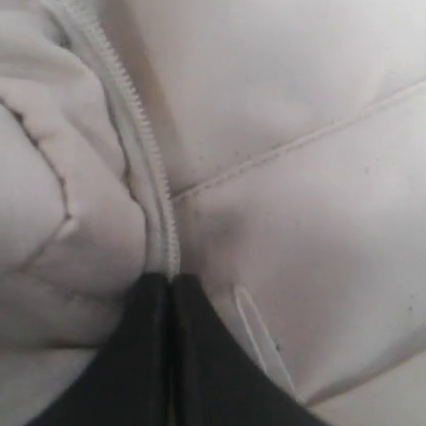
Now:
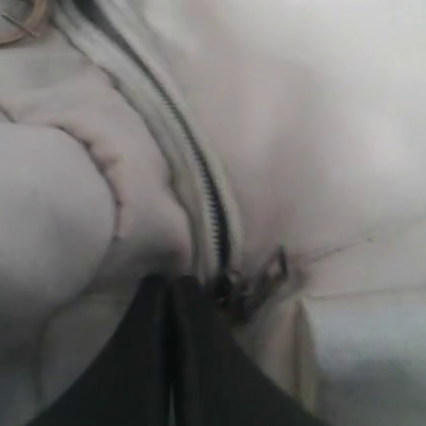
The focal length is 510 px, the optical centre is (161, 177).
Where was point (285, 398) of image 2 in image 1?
on the gripper
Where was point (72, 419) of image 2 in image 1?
on the gripper
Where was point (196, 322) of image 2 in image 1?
on the gripper
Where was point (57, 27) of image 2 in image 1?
out of view
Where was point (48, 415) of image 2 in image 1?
on the gripper
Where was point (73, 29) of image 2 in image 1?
out of view
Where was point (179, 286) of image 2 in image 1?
on the gripper
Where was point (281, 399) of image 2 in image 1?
on the gripper
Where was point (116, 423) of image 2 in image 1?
on the gripper
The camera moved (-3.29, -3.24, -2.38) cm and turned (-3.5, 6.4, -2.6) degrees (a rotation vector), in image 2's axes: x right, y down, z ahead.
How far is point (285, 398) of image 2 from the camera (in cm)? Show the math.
Match in image 1: it moves with the camera, so can't triangulate
Depth ≈ 7.1 cm
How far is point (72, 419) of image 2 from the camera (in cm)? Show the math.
Match in image 1: it moves with the camera, so can't triangulate
Depth ≈ 6.5 cm
